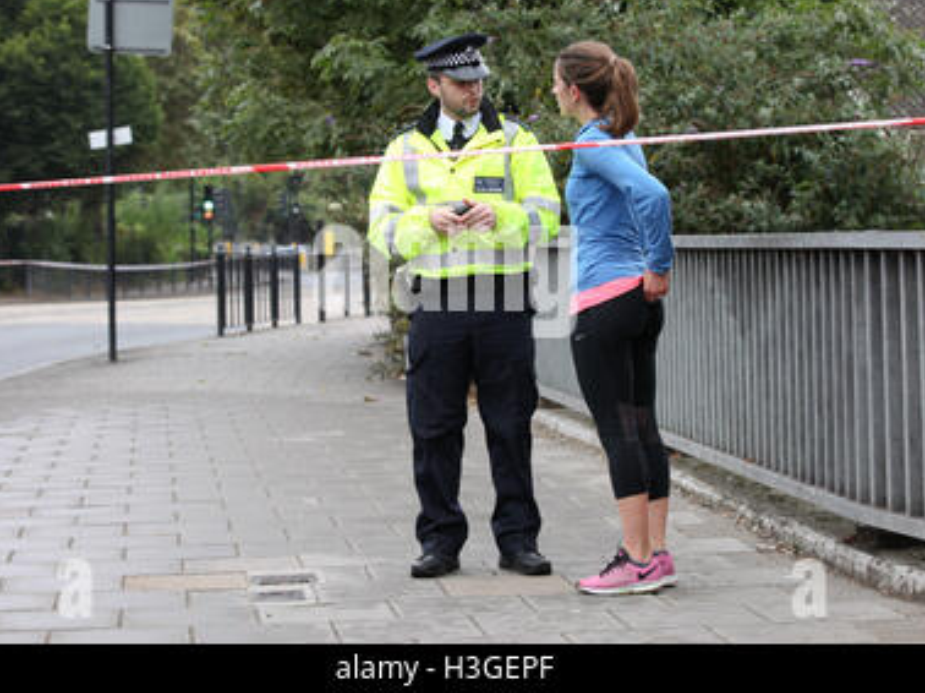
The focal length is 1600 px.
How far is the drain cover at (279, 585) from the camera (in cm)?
536.7
